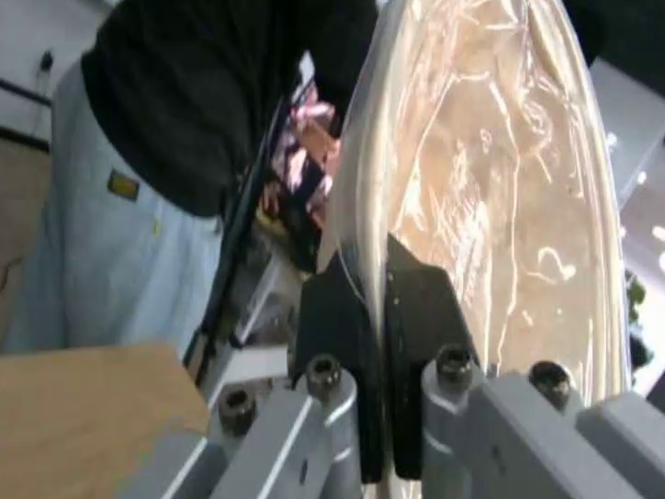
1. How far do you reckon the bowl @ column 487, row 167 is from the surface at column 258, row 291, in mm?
They're about 1420mm apart.
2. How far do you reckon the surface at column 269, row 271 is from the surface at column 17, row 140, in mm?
They're about 1793mm apart.
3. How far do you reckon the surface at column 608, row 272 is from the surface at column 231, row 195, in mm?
They're about 751mm apart.
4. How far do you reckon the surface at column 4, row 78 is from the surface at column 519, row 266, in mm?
They're about 2690mm apart.
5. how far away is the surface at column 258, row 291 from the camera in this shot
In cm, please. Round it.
I'd say 157cm.
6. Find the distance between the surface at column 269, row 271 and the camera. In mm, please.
Estimated at 1536mm.
